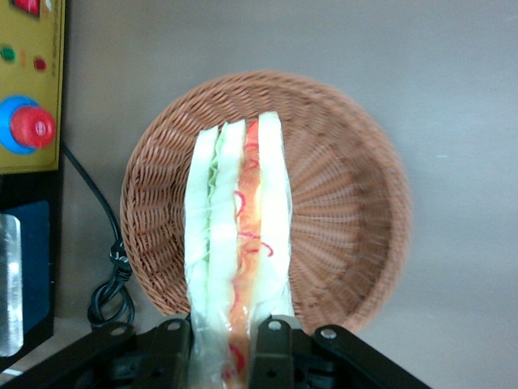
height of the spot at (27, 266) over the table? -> 7.4 cm.
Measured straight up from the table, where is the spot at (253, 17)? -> 0.0 cm.
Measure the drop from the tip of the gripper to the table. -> 20.6 cm.
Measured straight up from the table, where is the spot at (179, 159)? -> 1.8 cm.
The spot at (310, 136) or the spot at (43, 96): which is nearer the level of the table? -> The spot at (310, 136).
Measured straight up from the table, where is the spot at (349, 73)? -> 0.0 cm.
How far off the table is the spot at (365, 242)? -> 2.5 cm.
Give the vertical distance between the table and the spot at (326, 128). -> 2.9 cm.
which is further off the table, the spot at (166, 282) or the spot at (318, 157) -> The spot at (166, 282).
